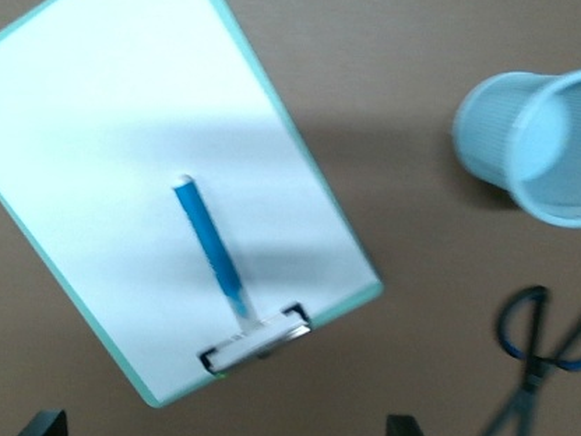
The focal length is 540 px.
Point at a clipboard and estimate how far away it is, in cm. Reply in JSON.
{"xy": [129, 88], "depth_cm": 38.9}
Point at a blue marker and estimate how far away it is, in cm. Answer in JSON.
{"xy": [187, 193], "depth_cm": 39.5}
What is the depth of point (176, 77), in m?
0.387
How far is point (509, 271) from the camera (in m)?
0.426
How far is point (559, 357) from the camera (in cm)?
44.3
